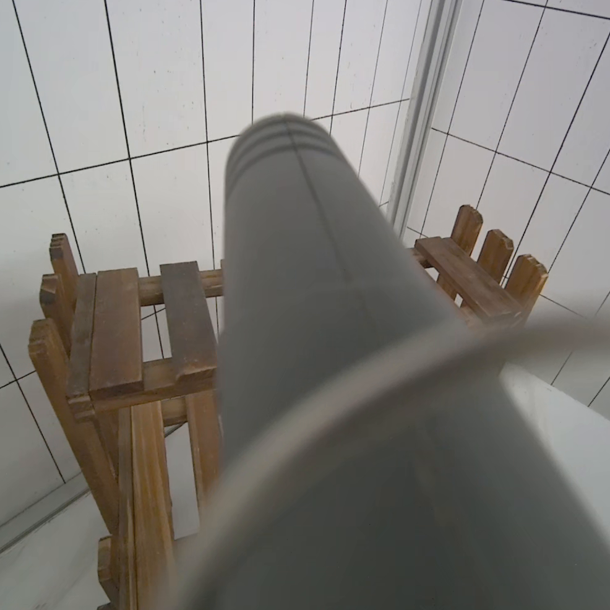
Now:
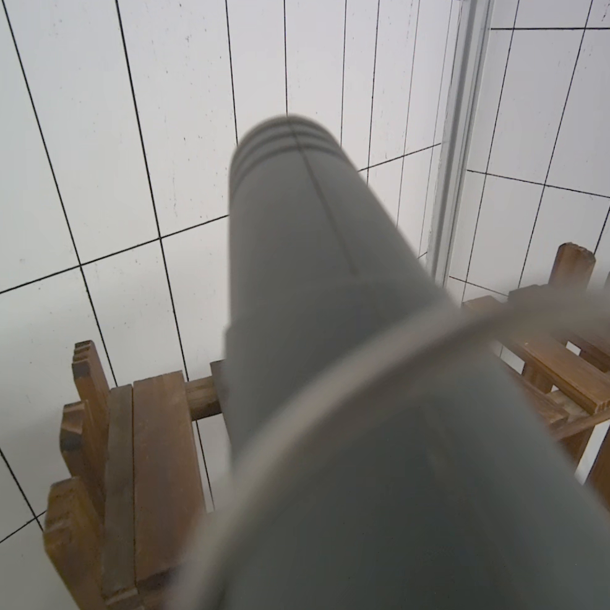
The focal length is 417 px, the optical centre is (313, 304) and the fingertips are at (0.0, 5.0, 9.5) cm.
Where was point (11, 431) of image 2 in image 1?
out of view
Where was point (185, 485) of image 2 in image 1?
[129, 342]
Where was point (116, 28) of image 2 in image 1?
out of view
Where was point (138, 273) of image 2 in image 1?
[109, 186]
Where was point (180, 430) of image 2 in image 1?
[130, 307]
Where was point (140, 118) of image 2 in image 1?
[115, 50]
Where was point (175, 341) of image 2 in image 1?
[139, 248]
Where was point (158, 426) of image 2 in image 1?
[113, 303]
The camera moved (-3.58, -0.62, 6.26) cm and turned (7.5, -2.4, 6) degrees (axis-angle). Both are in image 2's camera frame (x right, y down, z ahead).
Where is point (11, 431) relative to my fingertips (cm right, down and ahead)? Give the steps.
Match in image 1: out of view, so can't triangulate
Depth ≈ 24.7 cm
Right of the camera ≈ -18.0 cm
Down from the camera ≈ 7.1 cm
From the fingertips = (right, down, depth) − fingertips = (-18.0, 7.1, 24.7) − (0.0, 5.0, 9.5) = (-18.0, 2.1, 15.2) cm
Is that point where the fingertips would close? no
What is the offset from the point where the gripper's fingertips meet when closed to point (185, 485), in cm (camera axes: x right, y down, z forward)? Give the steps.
Match in image 1: (129, 342)
Lens distortion: small, but non-square pixels can throw off triangulation
Depth ≈ 15.8 cm
Right of the camera ≈ -4.9 cm
Down from the camera ≈ 6.5 cm
From the fingertips = (right, down, depth) − fingertips = (-4.9, 6.5, 15.8) − (0.0, 5.0, 9.5) = (-4.9, 1.5, 6.3) cm
Is that point where the fingertips would close? no
